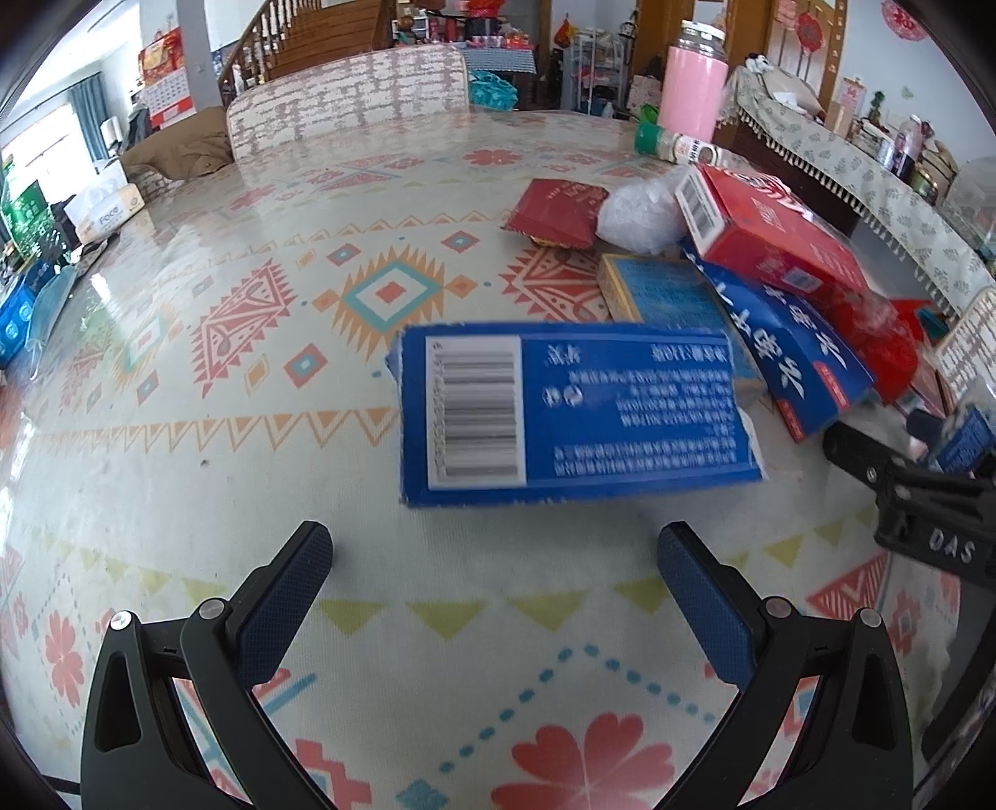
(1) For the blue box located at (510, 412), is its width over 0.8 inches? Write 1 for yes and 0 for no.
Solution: 1
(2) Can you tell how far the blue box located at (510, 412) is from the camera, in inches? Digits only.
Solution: 3.7
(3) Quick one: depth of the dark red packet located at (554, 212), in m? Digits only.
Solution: 0.175
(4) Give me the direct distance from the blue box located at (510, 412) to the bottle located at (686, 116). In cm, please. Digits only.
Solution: 43.8
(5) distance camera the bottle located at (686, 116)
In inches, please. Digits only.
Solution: 11.4
